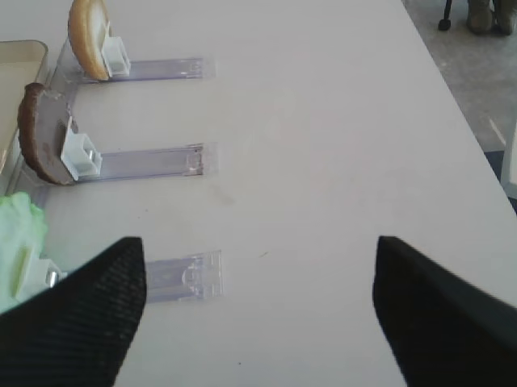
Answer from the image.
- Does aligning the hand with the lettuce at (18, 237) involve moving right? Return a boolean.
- false
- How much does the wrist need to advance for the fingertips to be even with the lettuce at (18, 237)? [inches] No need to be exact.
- 6 in
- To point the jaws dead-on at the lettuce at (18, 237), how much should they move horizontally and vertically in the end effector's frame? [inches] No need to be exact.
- 7 in left and 3 in down
